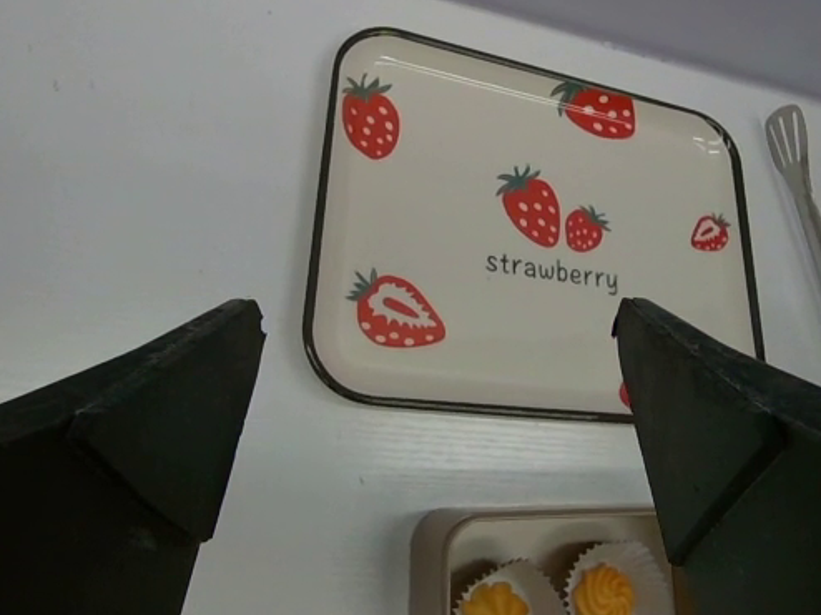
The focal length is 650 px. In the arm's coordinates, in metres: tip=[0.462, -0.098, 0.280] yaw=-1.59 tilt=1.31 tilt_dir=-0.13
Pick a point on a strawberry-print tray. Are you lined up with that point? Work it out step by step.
Strawberry-print tray: pixel (501, 196)
Going straight down, the gripper lands at: (287, 432)
Offset right in the image ≈ 0.136 m
Offset up in the image ≈ 0.170 m
Image right, in the arm's axes = (cos(yaw), sin(yaw)) = (cos(-1.59), sin(-1.59)) = (-0.019, -1.000)
Image up, in the arm's axes = (-sin(yaw), cos(yaw)) = (1.000, -0.019)
Move = offset right × image right + offset up × image up = 0.136 × (-0.019, -1.000) + 0.170 × (1.000, -0.019) = (0.167, -0.139) m
New position = tip + move = (0.462, -0.098) + (0.167, -0.139) = (0.629, -0.237) m
Distance to move = √(0.167² + (-0.139)²) = 0.217 m
Lined up (within 0.02 m)? 0.217 ≥ 0.02, so no
